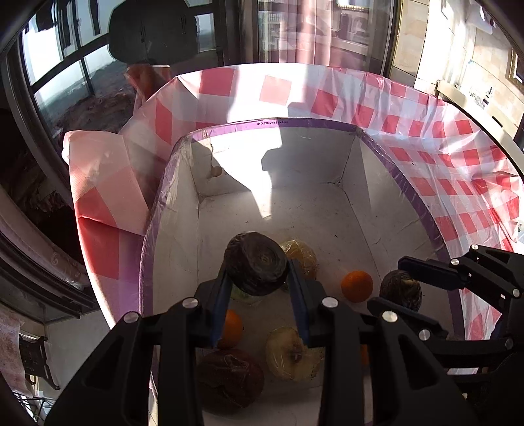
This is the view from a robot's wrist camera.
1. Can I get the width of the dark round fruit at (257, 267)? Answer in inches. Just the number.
1.5
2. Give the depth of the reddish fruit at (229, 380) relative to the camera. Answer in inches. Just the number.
4.9
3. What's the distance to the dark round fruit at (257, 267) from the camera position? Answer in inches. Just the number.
4.0
